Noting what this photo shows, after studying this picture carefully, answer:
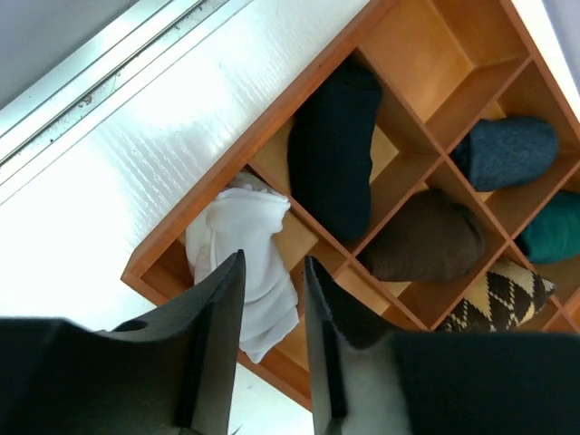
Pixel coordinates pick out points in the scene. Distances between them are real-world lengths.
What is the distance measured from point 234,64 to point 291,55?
37 mm

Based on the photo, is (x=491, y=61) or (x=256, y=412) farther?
(x=256, y=412)

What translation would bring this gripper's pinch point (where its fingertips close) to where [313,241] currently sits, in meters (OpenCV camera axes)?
(0.023, -0.003, 0.098)

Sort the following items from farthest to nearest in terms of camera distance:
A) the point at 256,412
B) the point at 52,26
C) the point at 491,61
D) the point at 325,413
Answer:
the point at 256,412, the point at 491,61, the point at 52,26, the point at 325,413

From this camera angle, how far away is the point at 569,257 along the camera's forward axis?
28.6 cm

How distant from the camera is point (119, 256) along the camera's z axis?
22.0cm

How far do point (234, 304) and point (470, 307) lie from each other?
192 mm

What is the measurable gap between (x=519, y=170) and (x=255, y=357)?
8.21 inches

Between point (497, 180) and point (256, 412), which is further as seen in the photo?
point (256, 412)

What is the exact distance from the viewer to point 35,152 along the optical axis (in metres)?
0.198

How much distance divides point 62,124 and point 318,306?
190 millimetres

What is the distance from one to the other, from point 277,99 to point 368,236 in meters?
0.099

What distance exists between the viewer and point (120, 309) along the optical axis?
0.744 feet

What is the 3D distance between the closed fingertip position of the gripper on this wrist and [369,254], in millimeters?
84

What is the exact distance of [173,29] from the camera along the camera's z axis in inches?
8.09

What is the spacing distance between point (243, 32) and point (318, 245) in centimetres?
14.2

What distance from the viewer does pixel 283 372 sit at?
227 millimetres

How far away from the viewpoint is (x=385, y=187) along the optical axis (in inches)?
9.09

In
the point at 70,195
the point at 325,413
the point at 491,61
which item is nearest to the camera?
the point at 325,413

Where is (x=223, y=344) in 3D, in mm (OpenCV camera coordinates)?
(-17, 33, 94)

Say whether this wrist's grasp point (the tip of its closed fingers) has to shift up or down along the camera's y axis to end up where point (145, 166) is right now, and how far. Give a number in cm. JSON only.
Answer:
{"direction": "up", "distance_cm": 5.0}

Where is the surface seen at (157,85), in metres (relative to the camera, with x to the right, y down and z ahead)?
(-0.077, -0.079, 0.206)

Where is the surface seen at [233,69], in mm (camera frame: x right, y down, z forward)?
(-34, -92, 215)

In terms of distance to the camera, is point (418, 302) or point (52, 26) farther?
point (418, 302)

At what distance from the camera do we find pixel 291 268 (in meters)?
0.247

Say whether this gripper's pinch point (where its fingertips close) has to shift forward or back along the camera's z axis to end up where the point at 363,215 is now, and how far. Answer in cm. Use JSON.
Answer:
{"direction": "forward", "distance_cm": 5.6}

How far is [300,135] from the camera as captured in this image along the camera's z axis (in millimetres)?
206
